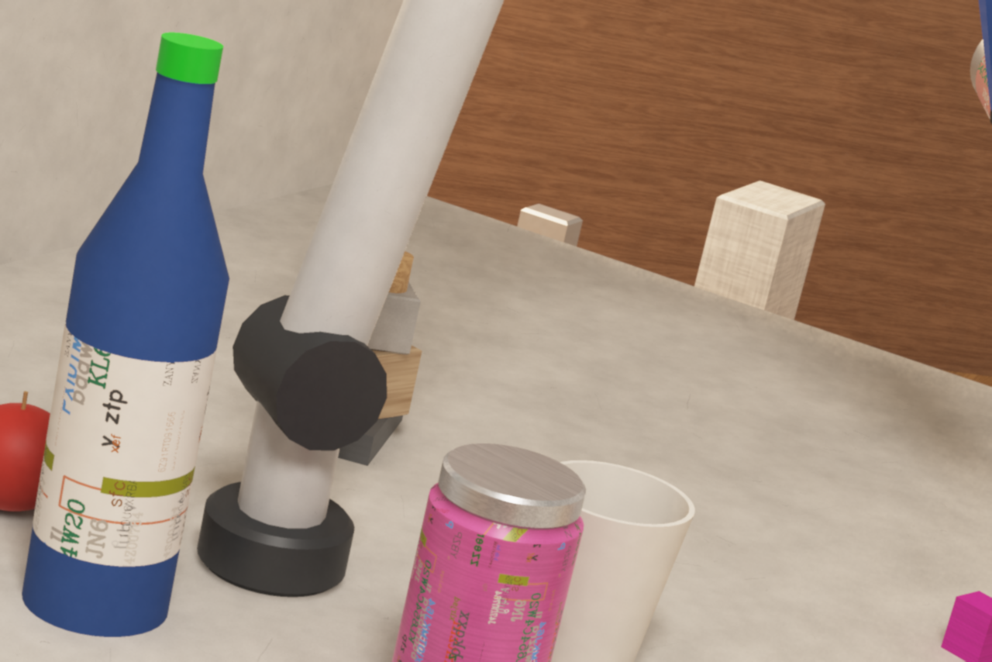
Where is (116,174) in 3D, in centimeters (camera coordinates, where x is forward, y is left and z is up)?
(170.2, 30.1, 12.4)

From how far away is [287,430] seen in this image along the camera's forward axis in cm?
113.9

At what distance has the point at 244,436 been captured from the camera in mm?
1382

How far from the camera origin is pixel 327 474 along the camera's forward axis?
1177 millimetres

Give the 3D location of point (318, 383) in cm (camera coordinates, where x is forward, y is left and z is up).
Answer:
(113.6, 9.4, -2.8)

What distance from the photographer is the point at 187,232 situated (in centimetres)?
103.6

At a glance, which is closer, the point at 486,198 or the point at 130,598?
the point at 130,598

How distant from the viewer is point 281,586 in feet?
3.83

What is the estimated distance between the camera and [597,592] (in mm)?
1123

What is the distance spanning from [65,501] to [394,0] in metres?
1.05

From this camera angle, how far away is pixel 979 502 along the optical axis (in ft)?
5.14

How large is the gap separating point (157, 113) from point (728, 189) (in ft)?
11.59

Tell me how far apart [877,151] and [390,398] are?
3.29 meters

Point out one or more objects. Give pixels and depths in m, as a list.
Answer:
- cup (619, 561): 1.115 m

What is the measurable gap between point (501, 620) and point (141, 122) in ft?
2.66

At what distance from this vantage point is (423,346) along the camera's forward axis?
1634 mm

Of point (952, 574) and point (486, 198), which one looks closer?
point (952, 574)

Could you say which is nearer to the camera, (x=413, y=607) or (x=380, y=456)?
(x=413, y=607)
